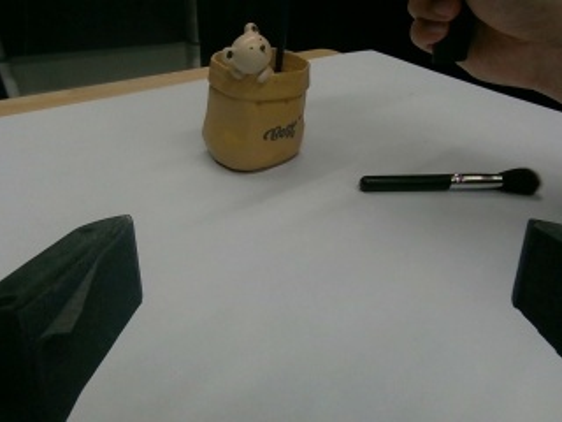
- Can you tell whether the pot is broader than 0.06 metres? Yes or no?
- Yes
- Checking: how far is the pot from my camera right now, in meters? A rough figure will do. Reply in plain English.
- Roughly 0.28 metres.
